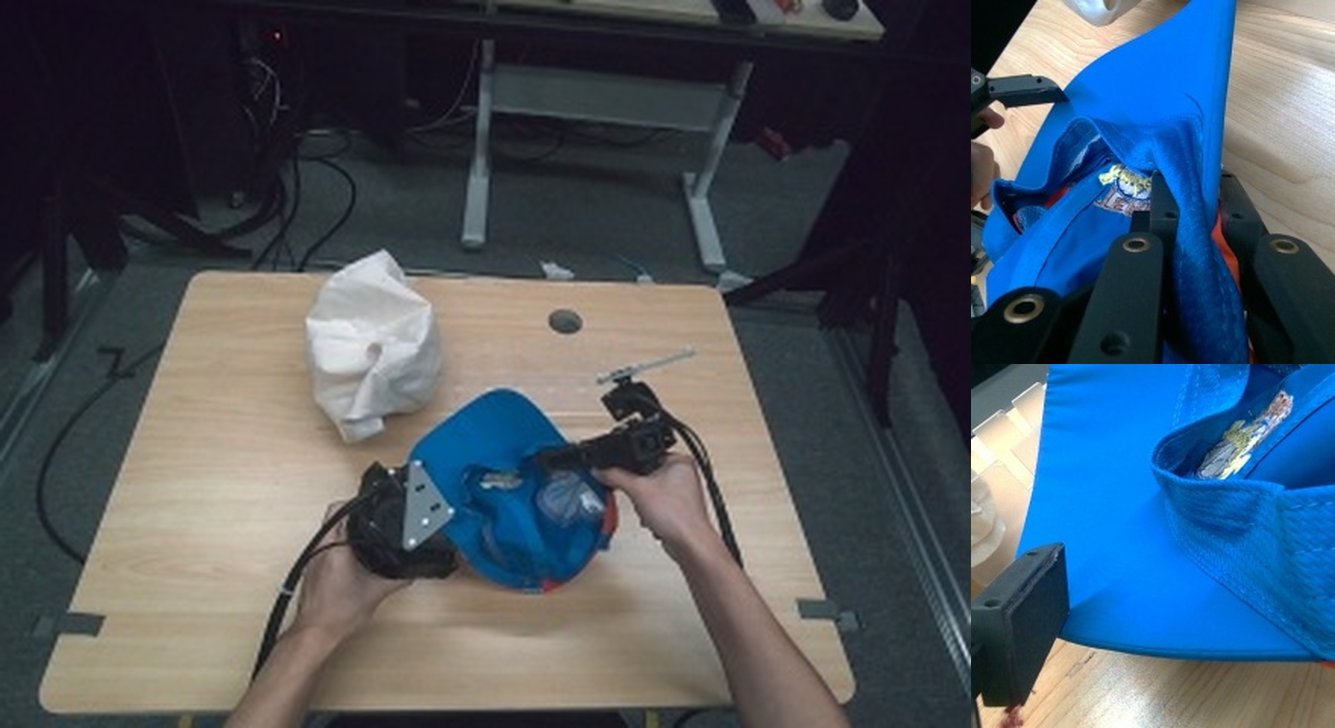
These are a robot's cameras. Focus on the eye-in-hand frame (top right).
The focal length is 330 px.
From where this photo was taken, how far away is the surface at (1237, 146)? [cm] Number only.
21.9
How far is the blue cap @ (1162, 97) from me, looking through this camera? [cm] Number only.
15.5
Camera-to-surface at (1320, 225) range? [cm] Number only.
17.4
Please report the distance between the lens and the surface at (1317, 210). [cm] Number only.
17.8
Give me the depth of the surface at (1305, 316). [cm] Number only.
5.2
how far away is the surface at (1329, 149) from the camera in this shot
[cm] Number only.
18.3
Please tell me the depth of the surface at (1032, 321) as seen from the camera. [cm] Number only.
5.5
